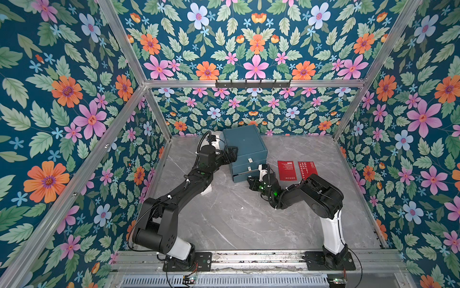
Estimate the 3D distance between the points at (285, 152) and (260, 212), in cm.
43.6
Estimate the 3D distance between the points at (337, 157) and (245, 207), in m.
0.668
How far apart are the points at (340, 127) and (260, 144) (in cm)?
64.4
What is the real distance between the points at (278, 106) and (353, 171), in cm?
61.4
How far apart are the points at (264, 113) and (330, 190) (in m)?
0.677
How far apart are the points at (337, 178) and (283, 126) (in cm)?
46.6
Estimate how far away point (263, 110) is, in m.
1.102
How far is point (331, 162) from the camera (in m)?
1.090
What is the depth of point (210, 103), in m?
1.062
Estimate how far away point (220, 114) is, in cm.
113.2
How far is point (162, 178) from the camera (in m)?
1.024
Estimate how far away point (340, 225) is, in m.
0.602
